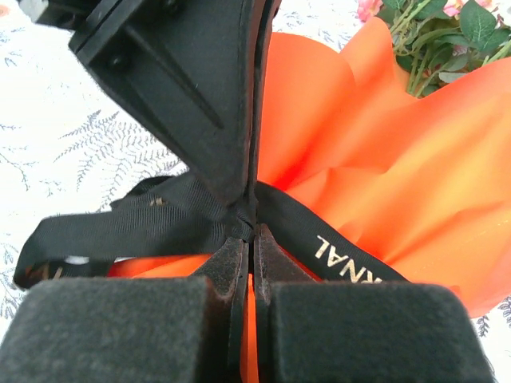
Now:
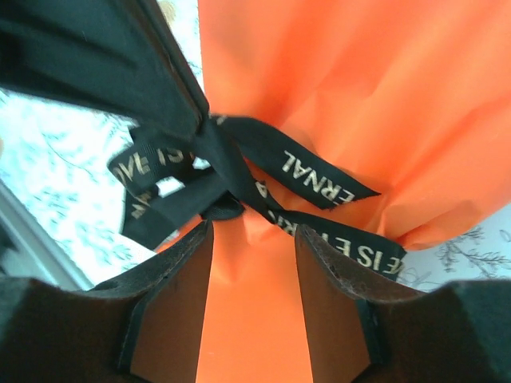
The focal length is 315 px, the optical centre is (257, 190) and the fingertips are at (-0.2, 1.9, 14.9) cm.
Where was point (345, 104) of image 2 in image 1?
[355, 183]
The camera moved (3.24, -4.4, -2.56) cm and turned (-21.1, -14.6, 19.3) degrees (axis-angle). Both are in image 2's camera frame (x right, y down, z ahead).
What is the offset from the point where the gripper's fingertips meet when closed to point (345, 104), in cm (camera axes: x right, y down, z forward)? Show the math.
In image 1: (355, 183)
Lens distortion: small
With the camera's turn undone = (355, 183) rotated by (21.1, 14.6, -19.3) degrees = (437, -5)
Disparity in y = -5 − 104 = -109 px
Pixels from centre = -5 − 190 = -195 px
Depth = (focal length × move down − pixels from centre × move ahead) / disparity = (315 × (-4.4) − (-195) × (-2.56)) / (-109) = (-1386 − 499.2) / (-109) = -1885.2 / (-109) = 17.3 cm
Right of the camera = (x − centre x) × depth / focal length = (345 − 257) × 17.3 / 315 = 4.8 cm
Down from the camera = (y − centre y) × depth / focal length = (104 − 190) × 17.3 / 315 = -4.7 cm
Offset = (right, down, depth) − fingertips = (4.8, -4.7, 17.3) − (-0.2, 1.9, 14.9) = (5.0, -6.6, 2.4) cm
Between the fingers? no
